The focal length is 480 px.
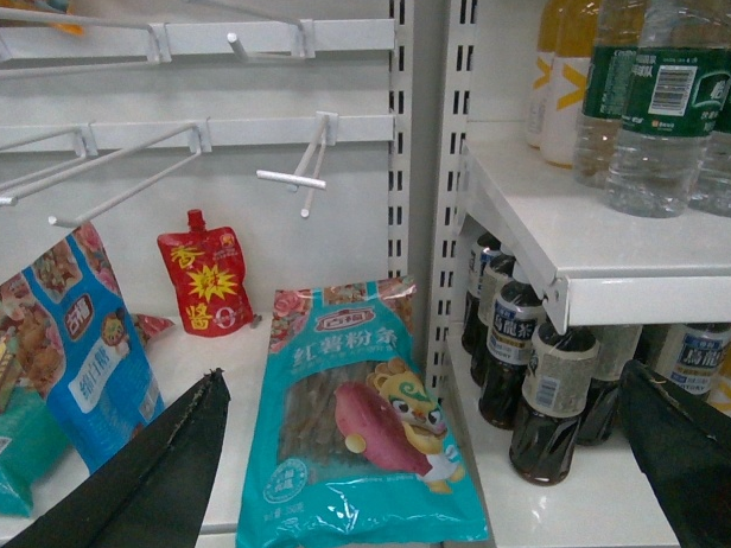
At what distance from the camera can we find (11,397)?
472 mm

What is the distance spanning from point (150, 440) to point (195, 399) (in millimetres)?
11

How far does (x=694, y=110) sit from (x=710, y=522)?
331 millimetres

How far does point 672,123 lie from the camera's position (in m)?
0.33

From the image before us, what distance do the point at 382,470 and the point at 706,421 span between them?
357mm

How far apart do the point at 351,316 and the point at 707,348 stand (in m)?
0.38

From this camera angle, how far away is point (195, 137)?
1.799 feet

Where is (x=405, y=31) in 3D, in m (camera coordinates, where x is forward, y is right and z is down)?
(0.547, 0.045, -0.278)

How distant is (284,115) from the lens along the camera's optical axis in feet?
1.87

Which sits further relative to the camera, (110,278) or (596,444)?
(596,444)

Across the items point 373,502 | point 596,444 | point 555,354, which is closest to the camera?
point 373,502

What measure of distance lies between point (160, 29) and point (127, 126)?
0.380ft

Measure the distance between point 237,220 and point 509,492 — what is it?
0.46 meters

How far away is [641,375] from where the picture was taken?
9.2 centimetres

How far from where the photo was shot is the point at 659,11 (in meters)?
0.32

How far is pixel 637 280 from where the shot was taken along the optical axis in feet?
0.94

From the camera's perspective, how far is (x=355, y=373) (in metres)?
0.50

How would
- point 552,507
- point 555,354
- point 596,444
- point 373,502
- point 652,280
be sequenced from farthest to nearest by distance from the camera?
point 596,444
point 552,507
point 555,354
point 373,502
point 652,280

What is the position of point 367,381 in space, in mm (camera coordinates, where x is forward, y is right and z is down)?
(489, 2, 111)

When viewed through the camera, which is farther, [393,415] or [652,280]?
[393,415]

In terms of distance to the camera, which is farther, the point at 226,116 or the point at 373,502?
the point at 226,116

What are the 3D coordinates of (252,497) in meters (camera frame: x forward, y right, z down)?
(0.407, -0.098, 0.193)

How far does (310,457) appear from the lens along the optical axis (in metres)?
0.42
